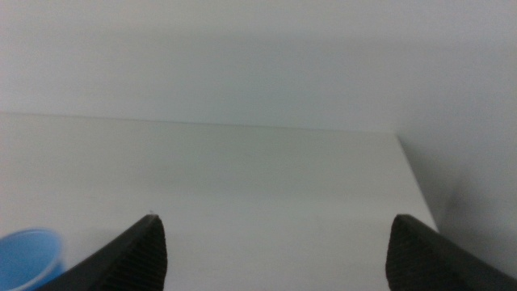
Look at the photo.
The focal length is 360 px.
[request] Is the cup at pixel 29,259 less than 190 mm from the gripper's fingertips?
[reply] No.
